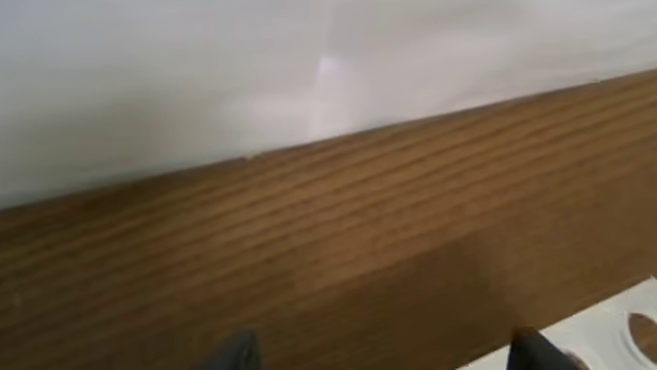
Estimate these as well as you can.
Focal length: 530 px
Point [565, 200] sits 28.2 centimeters from the camera.
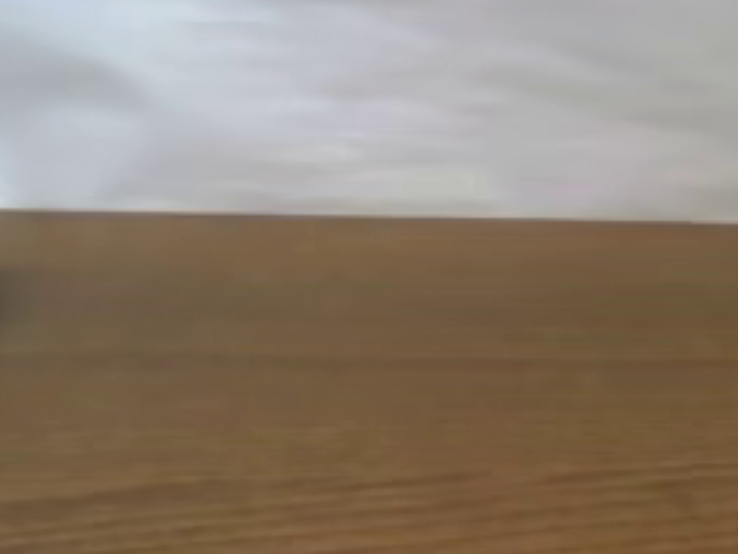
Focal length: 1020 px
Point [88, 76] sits 60.7 centimeters from the camera.
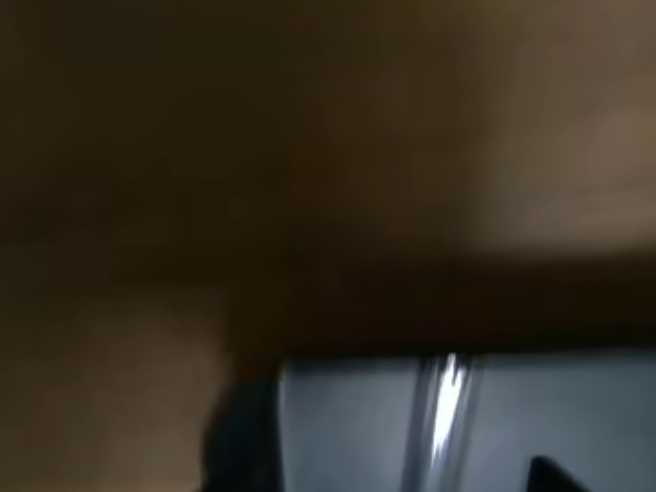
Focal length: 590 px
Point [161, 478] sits 19.3 centimeters from the camera.
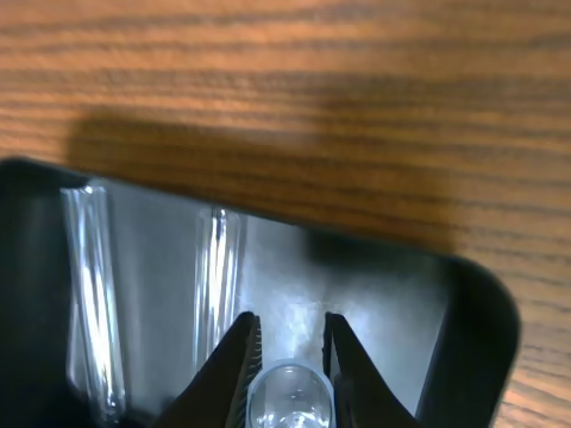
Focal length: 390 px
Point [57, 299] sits 17.5 centimeters from the camera.
